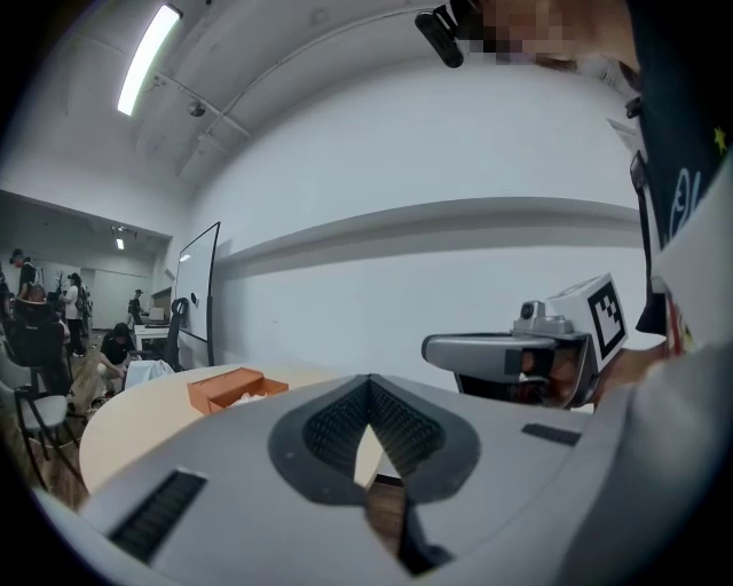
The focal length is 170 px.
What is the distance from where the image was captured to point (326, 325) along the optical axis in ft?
3.031

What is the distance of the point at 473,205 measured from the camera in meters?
0.603

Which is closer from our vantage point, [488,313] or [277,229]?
[488,313]

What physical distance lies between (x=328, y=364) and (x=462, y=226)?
38.51 inches

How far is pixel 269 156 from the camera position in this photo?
1.129 metres

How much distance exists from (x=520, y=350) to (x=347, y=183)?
92.9cm

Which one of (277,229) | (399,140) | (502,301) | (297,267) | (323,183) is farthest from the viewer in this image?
(297,267)

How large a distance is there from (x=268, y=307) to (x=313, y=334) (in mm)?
442

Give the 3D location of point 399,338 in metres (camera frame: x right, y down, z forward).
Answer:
(0.151, 0.206, 0.775)

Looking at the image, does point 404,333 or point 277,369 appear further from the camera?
point 277,369

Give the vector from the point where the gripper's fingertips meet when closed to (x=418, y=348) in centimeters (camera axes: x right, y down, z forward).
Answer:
(22.6, 19.3, 62.7)

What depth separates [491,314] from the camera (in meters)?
0.635

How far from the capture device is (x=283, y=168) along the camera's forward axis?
3.323 ft

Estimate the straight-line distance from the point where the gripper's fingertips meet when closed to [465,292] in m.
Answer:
0.713

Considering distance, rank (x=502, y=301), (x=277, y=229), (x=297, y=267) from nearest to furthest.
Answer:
(x=502, y=301), (x=277, y=229), (x=297, y=267)

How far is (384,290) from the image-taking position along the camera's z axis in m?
0.822

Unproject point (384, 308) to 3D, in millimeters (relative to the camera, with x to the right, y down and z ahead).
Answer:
(85, 70, 814)

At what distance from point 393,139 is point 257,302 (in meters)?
1.378

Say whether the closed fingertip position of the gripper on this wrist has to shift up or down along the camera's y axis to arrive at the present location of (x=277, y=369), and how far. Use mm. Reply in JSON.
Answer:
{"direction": "down", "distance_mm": 374}

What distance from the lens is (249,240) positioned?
41.16 inches

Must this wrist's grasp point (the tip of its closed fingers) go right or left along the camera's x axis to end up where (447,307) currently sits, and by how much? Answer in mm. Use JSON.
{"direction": "right", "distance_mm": 343}

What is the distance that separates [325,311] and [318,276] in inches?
8.30

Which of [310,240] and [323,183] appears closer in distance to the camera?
[323,183]

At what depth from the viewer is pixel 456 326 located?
2.253 ft

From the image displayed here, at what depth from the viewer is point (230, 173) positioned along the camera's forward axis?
4.663 feet

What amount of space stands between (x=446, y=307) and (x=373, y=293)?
34.0cm

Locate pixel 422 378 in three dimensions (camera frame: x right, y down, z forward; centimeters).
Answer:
(25.2, 38.4, 71.7)
